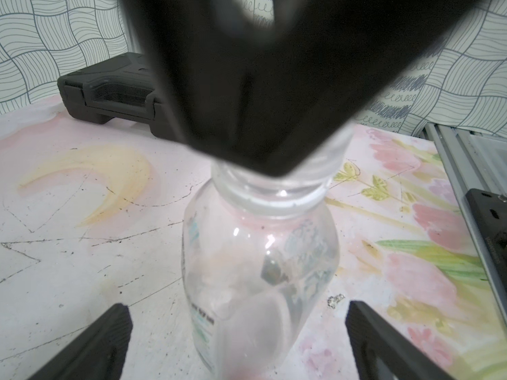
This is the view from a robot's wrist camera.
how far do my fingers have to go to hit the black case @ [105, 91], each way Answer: 8.5 inches left / 1.9 inches up / 13.1 inches forward
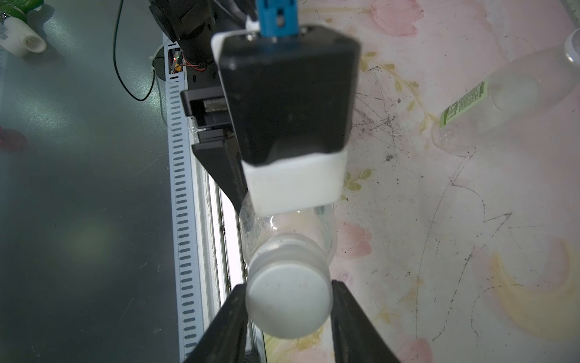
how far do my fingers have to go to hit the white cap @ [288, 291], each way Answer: 0.0 inches right / 0.4 inches up / 0.3 inches back
